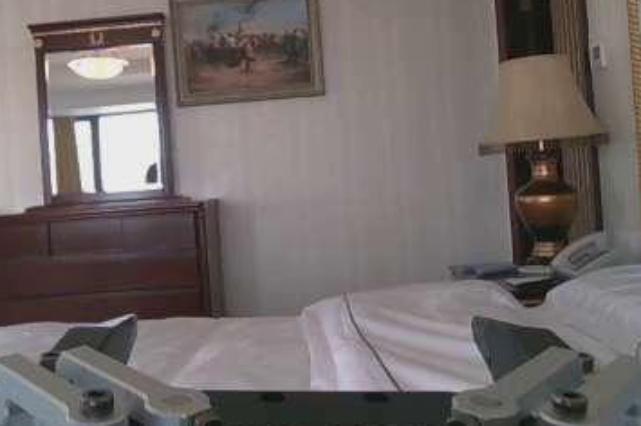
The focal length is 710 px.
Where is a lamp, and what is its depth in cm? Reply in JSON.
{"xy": [540, 109], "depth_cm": 233.1}
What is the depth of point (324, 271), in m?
3.732
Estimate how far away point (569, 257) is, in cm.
213.5
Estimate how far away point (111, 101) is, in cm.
377.1
